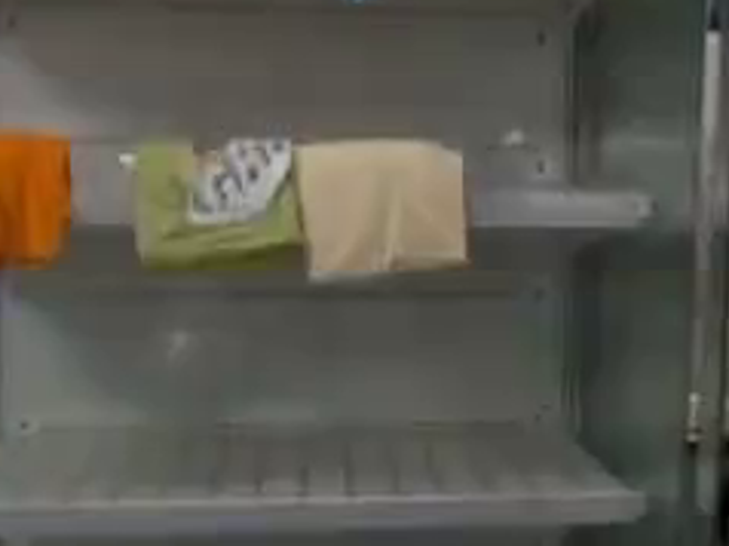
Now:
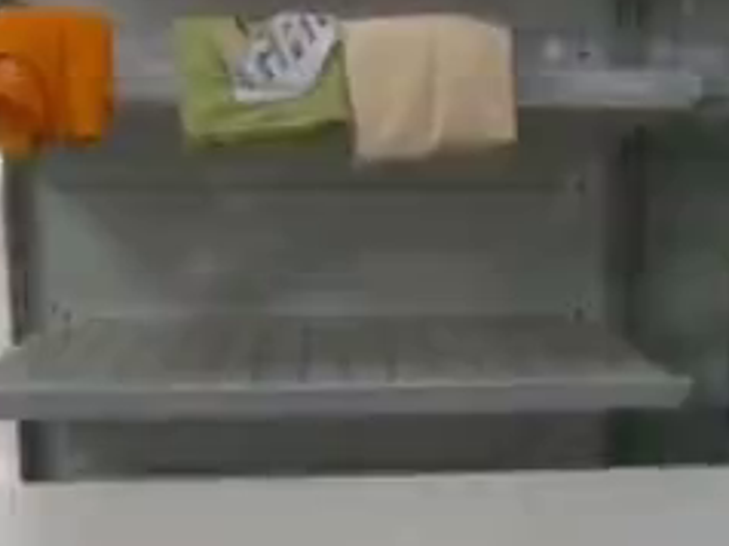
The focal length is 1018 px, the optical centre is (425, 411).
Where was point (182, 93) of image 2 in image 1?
[138, 216]
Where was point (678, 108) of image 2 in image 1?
[627, 228]
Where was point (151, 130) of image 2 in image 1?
[108, 251]
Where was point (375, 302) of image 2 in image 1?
[334, 410]
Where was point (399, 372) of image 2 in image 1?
[354, 487]
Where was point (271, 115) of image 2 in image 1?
[226, 237]
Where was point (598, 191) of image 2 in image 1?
[555, 301]
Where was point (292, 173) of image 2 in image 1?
[252, 283]
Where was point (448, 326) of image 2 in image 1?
[407, 435]
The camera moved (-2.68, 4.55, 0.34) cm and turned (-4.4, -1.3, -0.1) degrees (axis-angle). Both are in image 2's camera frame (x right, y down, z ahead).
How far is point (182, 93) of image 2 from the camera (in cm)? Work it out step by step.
Same point in image 1: (138, 216)
Lens distortion: small
Without the rotation = (138, 216) rotated by (4.4, 1.3, 0.1) degrees = (158, 135)
Parallax in y = 135 - 93 = 42 px
Pixels from centre = 135 - 411 = -276 px
Depth = (focal length × move down - pixels from centre × move ahead) / parallax = (1018 × 4.55 - (-276) × 0.34) / 42 = (4631.9 - (-93.84)) / 42 = 4725.74 / 42 = 112.5 cm
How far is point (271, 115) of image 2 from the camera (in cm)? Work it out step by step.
Same point in image 1: (226, 237)
Lens distortion: small
Without the rotation = (226, 237) rotated by (4.4, 1.3, 0.1) degrees = (247, 156)
Parallax in y = 156 - 115 = 41 px
Pixels from centre = 156 - 411 = -255 px
Depth = (focal length × move down - pixels from centre × move ahead) / parallax = (1018 × 4.55 - (-255) × 0.34) / 41 = (4631.9 - (-86.7)) / 41 = 4718.6 / 41 = 115.1 cm
